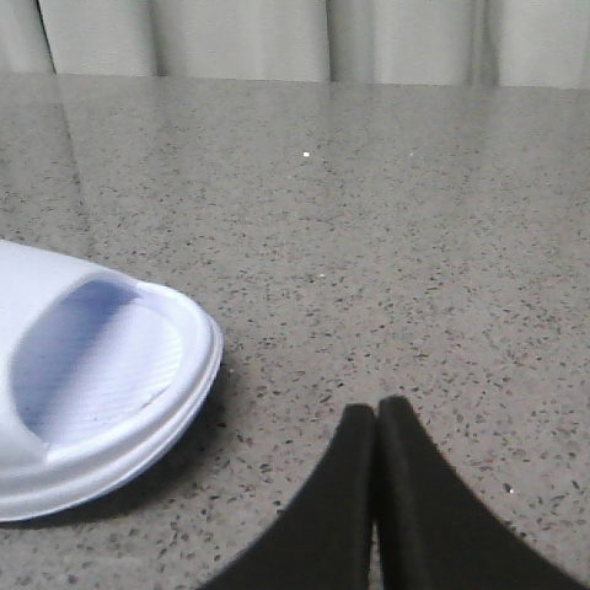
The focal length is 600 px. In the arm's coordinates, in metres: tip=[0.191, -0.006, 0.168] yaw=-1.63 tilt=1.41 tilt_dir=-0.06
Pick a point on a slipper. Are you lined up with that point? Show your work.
Slipper: at (101, 359)
Going straight down, the gripper lands: below the image
Gap right in the image ≈ -0.088 m
Gap up in the image ≈ 0.073 m
Image right, in the arm's axes = (cos(yaw), sin(yaw)) = (cos(-1.63), sin(-1.63)) = (-0.059, -0.998)
Image up, in the arm's axes = (-sin(yaw), cos(yaw)) = (0.998, -0.059)
Move = gap right × image right + gap up × image up = -0.088 × (-0.059, -0.998) + 0.073 × (0.998, -0.059) = (0.078, 0.084) m
New position = tip + move = (0.191, -0.006) + (0.078, 0.084) = (0.269, 0.078) m
Length of the move = √(0.078² + 0.084²) = 0.115 m
Lined up (within 0.02 m)? 0.115 ≥ 0.02, so no
